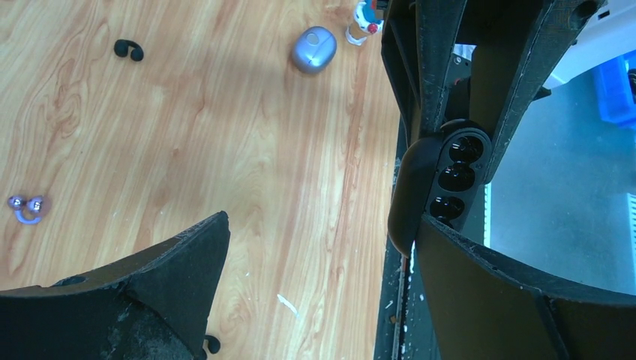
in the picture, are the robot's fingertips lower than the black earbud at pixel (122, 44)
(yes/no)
yes
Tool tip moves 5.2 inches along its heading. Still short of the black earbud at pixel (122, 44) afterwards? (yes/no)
yes
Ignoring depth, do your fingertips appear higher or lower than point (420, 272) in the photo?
higher
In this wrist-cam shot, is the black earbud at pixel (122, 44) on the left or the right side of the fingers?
left
